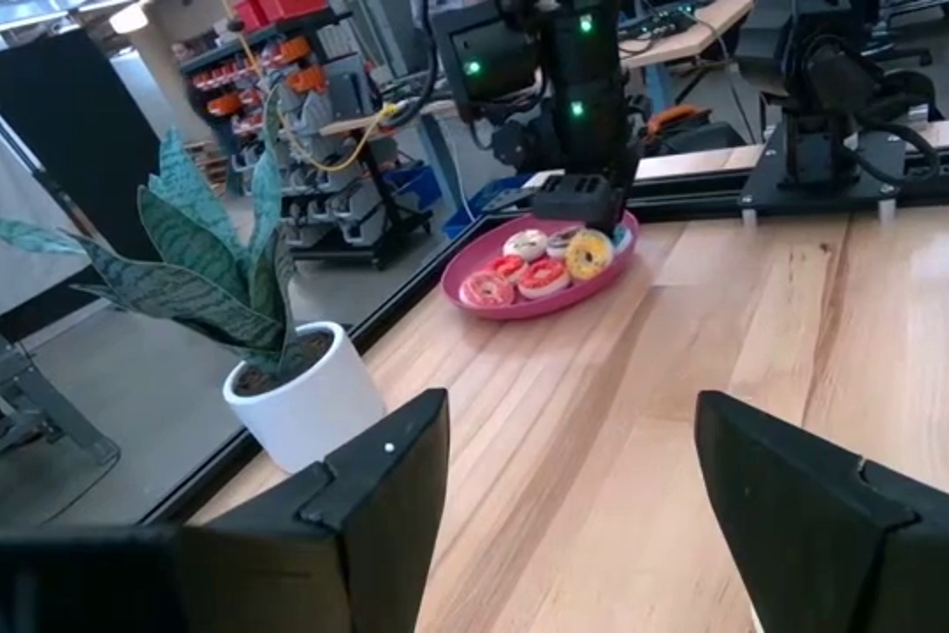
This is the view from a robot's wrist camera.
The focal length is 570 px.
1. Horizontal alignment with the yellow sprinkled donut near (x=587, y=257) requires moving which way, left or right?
right
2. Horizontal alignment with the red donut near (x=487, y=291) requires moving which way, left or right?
left
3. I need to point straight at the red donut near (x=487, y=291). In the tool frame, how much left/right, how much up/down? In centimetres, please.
Go 4.6 centimeters left and 9.8 centimeters down.
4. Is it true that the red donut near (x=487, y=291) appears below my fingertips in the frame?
No.
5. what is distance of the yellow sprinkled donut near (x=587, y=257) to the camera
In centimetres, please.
51.6 centimeters or so.
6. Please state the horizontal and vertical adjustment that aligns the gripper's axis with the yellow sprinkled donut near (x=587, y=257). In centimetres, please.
Shift 4.5 centimeters right and 6.5 centimeters down.
